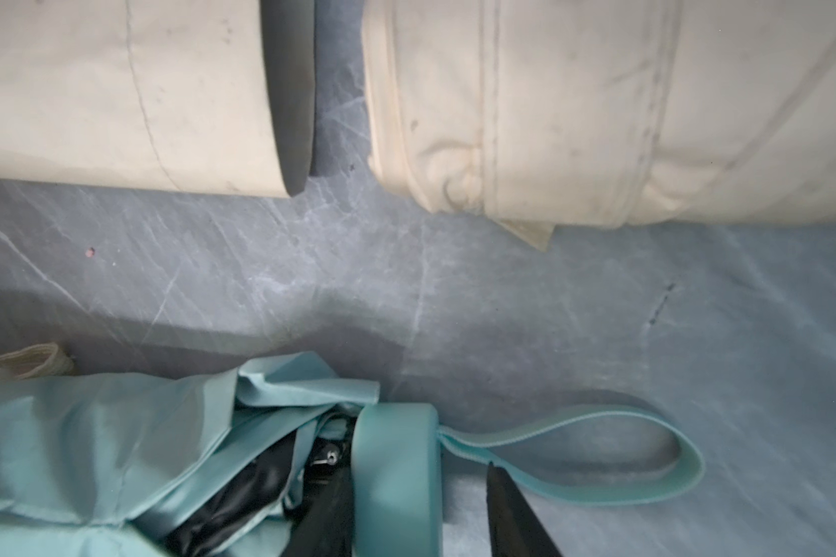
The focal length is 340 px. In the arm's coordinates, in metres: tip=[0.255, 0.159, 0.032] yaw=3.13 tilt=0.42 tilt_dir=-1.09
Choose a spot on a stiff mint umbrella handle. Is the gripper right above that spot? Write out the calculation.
Stiff mint umbrella handle: at (399, 495)
Spot straight below the gripper: (425, 489)
Offset right in the image ~ -0.004 m
Offset up in the image ~ 0.005 m
Image right, in the arm's axes = (cos(yaw), sin(yaw)) = (cos(3.13), sin(3.13)) = (-1.000, 0.012)
Image up, in the arm's axes = (-sin(yaw), cos(yaw)) = (-0.012, -1.000)
Move = offset right * image right + offset up * image up = -0.004 * (-1.000, 0.012) + 0.005 * (-0.012, -1.000) = (0.004, -0.005) m
Goal = tip + move = (0.255, 0.159) + (0.004, -0.005) = (0.259, 0.154) m
Length of the move = sqrt(0.004**2 + (-0.005)**2) = 0.006 m
Lined up (within 0.02 m)? 0.006 < 0.02, so yes
